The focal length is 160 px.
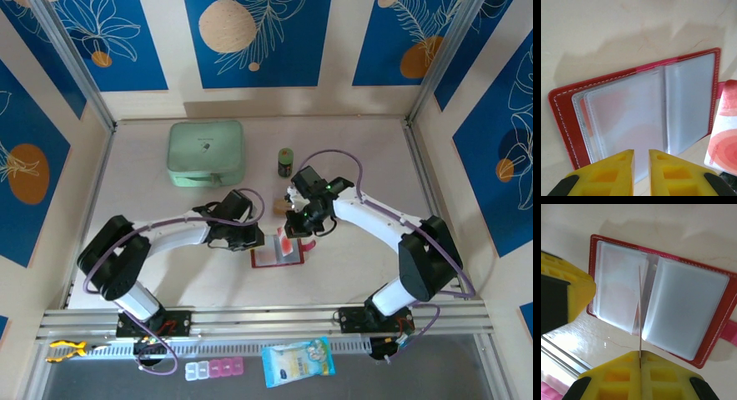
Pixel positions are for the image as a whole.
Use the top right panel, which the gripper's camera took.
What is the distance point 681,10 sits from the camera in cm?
12.3

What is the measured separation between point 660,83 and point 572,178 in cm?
8.3

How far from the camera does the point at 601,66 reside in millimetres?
101

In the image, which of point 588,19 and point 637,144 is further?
point 637,144

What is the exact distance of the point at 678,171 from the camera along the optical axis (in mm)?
72

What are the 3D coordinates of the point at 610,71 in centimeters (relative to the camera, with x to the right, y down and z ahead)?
(-1.9, -1.7, 10.5)

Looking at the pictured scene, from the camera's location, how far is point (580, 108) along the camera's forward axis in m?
0.094

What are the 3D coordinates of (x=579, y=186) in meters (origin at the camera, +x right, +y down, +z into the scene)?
(-0.021, 0.032, 0.057)

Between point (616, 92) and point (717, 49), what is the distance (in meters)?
0.118

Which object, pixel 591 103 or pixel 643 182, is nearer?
pixel 591 103

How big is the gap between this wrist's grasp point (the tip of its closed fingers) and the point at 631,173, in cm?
2.7

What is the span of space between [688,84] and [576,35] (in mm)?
97

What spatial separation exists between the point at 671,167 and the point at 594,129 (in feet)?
0.177

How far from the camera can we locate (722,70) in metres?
0.181

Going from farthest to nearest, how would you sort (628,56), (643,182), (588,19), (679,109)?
(643,182) > (679,109) > (628,56) > (588,19)

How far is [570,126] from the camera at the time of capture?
94 mm

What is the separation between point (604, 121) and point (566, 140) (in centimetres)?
2.5

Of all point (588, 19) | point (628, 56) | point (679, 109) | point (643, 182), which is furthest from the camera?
point (643, 182)

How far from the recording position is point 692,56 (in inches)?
5.56

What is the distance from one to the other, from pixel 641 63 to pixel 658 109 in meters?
0.038

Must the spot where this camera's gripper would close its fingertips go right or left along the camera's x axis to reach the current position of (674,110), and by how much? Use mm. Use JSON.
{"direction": "right", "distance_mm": 29}

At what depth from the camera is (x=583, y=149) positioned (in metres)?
0.104

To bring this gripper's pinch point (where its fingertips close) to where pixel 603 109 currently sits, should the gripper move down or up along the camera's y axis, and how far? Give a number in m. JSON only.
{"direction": "up", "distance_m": 0.027}

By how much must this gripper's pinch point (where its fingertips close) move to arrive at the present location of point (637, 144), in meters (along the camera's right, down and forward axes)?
(-0.002, 0.002, 0.034)

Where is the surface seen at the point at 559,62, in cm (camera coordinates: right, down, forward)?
(-4.3, -1.9, 8.7)

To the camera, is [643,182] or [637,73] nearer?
[637,73]

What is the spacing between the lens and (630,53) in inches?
4.31
